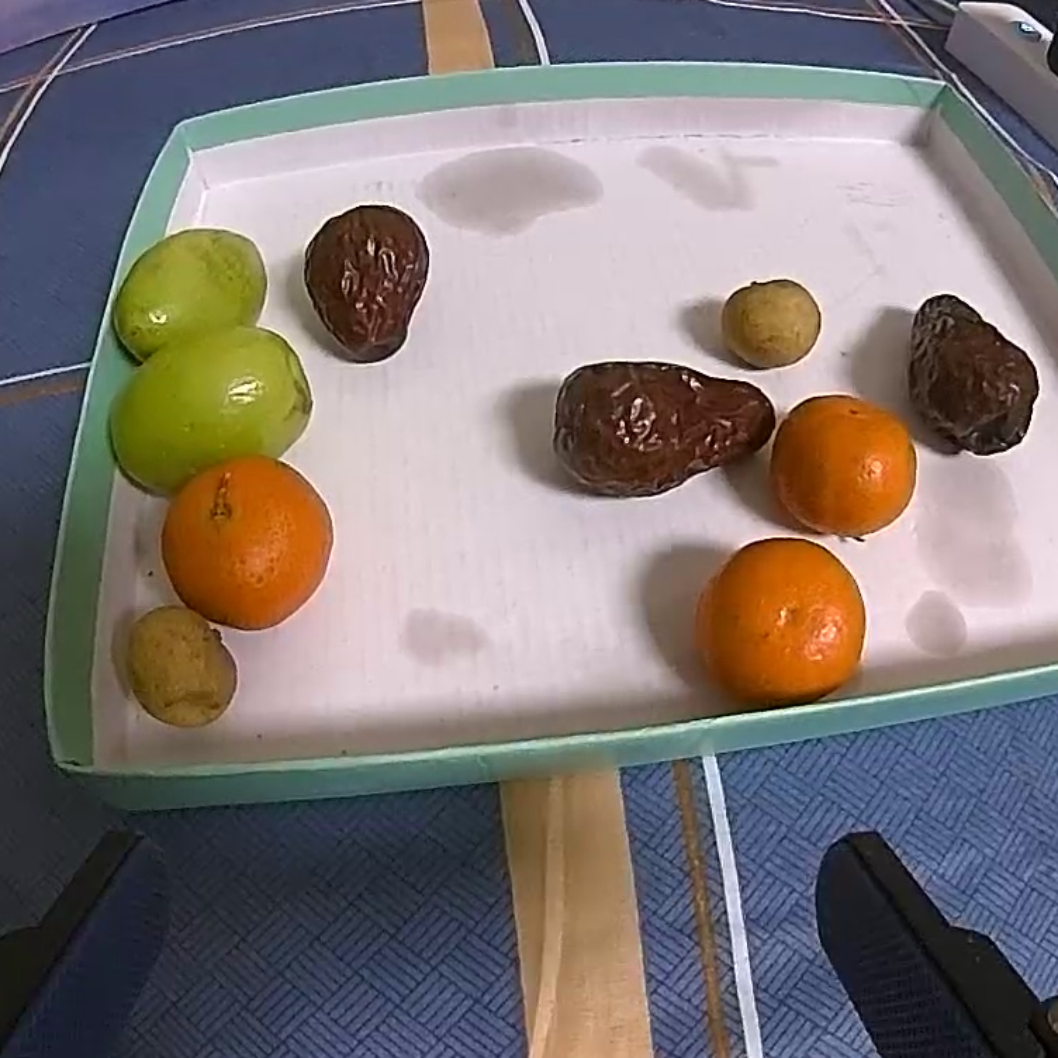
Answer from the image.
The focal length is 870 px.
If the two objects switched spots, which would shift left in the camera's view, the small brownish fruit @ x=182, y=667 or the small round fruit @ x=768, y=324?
the small round fruit
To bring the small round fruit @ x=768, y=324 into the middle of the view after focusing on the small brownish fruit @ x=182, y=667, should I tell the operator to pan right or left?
right
